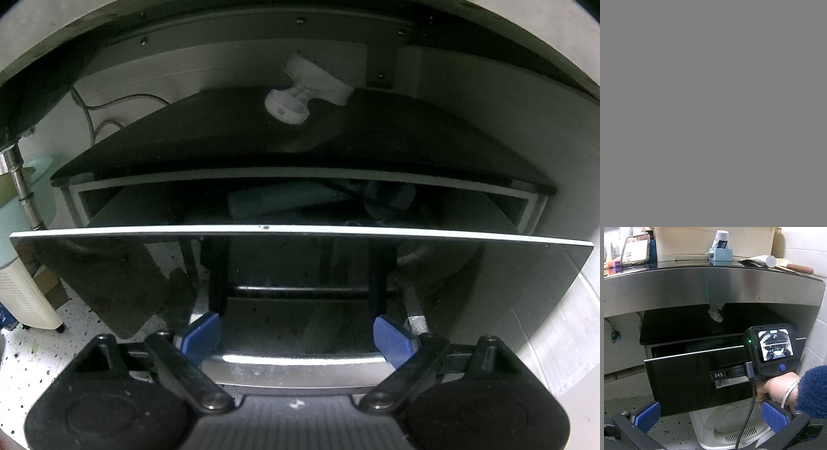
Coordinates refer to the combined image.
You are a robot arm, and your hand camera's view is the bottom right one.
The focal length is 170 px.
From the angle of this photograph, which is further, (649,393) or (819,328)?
(649,393)

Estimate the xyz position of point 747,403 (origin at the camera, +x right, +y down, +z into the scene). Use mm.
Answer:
(116, 226, 577)

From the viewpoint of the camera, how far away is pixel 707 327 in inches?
18.04

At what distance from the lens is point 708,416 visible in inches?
22.24

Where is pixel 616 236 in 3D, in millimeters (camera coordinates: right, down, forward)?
(-426, -470, 575)

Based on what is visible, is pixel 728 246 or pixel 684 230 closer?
pixel 684 230

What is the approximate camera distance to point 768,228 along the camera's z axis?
0.474m

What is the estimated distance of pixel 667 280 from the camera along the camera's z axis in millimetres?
281

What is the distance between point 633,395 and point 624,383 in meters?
0.108

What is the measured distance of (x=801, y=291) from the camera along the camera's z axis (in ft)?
1.251

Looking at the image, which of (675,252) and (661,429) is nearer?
(675,252)

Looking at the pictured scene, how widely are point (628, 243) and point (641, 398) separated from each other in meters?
0.890

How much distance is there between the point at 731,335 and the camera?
1.486 ft

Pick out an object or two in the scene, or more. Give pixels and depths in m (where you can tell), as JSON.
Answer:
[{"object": "cream tub", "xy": [709, 232], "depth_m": 0.449}, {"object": "black glossy drawer", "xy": [693, 379]}, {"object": "white appliance", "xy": [730, 432], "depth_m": 0.646}, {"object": "phone", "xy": [635, 249], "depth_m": 0.435}, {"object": "toothpaste tube", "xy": [760, 260], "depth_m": 0.384}, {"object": "blue holder", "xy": [721, 253], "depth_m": 0.443}]

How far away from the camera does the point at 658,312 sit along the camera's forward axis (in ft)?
1.782

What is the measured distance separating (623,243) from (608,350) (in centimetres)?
53.1

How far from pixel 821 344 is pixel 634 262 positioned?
0.573m

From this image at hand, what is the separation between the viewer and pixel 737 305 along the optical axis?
2.029ft
